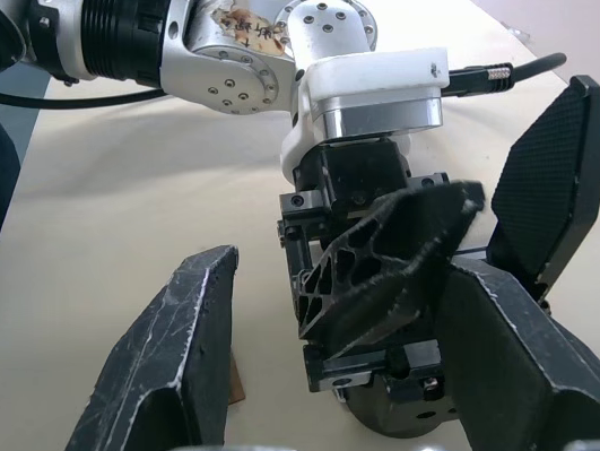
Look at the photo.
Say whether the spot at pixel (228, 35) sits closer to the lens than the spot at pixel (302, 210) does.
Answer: No
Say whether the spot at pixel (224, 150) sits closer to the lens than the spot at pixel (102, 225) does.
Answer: No
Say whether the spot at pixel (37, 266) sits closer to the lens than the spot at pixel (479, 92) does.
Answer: No
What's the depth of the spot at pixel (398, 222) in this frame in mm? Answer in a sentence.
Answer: It's 80 millimetres away.
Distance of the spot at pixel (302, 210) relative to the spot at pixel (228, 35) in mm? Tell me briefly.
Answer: About 105 millimetres apart.
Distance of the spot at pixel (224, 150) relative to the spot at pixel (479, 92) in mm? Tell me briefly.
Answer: About 173 millimetres.
